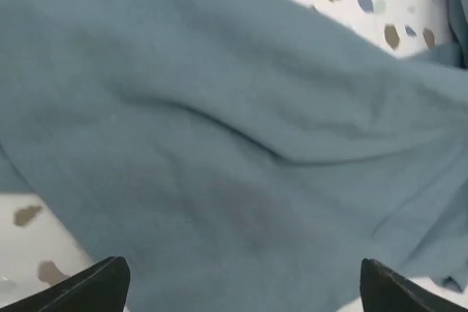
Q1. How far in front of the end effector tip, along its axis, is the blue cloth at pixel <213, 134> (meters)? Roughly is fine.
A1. 0.12

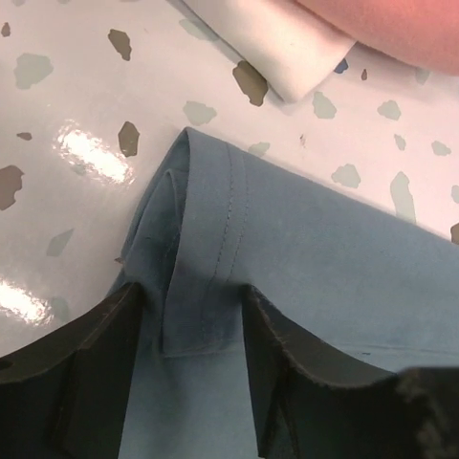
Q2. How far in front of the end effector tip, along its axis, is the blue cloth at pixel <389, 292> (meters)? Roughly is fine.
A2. 0.01

